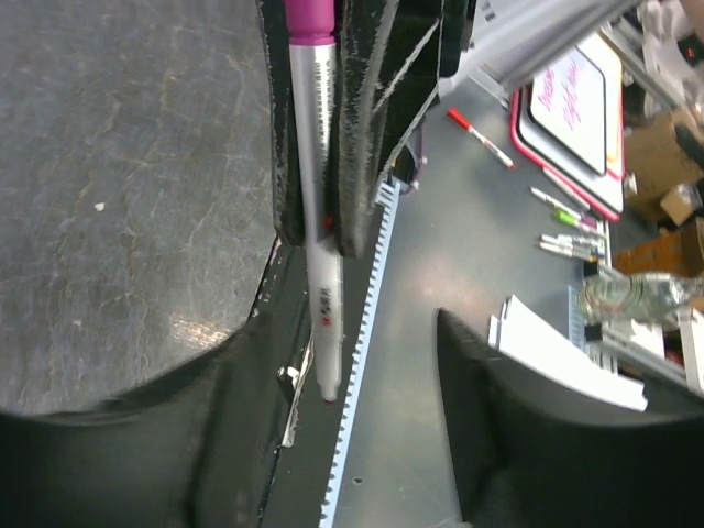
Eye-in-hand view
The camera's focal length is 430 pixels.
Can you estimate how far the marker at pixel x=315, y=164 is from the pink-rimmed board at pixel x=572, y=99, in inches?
35.2 inches
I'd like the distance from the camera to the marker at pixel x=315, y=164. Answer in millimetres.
114 millimetres
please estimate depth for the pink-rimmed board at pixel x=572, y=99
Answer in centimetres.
83.8 centimetres
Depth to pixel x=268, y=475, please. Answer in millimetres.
366 millimetres
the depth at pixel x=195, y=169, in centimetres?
41.4 centimetres
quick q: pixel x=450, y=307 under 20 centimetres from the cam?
no
